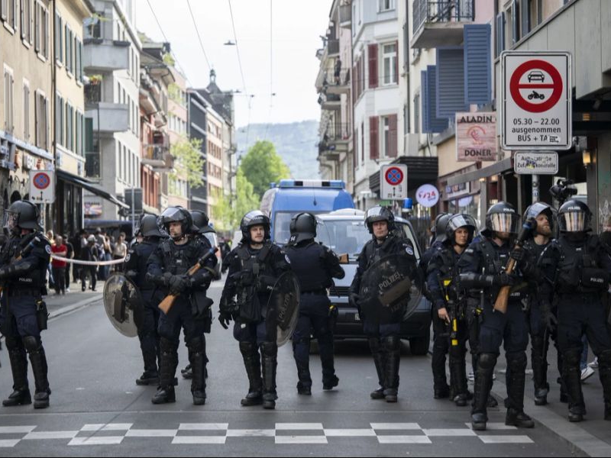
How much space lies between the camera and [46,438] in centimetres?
919

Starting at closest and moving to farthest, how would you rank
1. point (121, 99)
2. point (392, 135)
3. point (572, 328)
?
point (572, 328) → point (392, 135) → point (121, 99)

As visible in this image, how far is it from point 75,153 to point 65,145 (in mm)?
2256

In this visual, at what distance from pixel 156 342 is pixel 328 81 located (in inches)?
2553

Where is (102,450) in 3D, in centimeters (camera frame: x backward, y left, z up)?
(-858, 146, -160)

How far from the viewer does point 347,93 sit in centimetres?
6369

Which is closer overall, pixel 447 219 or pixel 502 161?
pixel 447 219

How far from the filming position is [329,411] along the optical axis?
1060 centimetres

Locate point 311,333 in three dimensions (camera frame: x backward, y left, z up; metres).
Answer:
(-12.19, -0.07, -1.06)

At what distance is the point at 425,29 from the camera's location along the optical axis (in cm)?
2940

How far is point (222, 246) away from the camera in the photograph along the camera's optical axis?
61799mm

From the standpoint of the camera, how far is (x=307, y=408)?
10806 millimetres

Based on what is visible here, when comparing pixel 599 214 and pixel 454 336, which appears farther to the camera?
pixel 599 214

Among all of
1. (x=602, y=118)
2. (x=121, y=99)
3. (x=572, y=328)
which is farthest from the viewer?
(x=121, y=99)

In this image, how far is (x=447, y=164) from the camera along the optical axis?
32140mm

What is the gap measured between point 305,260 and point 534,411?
2.93 meters

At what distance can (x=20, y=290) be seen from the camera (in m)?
11.1

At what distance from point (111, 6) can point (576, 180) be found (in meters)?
40.9

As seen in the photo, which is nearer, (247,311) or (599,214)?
(247,311)

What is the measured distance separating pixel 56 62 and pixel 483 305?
32548 mm

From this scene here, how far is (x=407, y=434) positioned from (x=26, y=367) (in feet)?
12.9

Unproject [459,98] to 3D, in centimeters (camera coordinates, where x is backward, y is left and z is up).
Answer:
(-3030, -389, 332)

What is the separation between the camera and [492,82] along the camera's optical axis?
25.4 metres
